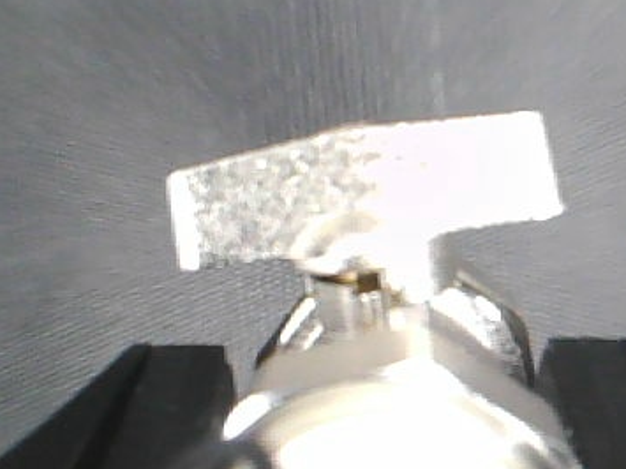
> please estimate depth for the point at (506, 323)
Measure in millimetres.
126 millimetres
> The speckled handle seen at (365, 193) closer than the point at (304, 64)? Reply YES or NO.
YES
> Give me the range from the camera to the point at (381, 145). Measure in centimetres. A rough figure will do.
10 centimetres
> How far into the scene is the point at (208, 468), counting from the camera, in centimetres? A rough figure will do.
10 centimetres
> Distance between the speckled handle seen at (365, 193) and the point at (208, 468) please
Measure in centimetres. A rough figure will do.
3 centimetres
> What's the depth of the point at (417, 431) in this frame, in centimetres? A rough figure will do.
9 centimetres
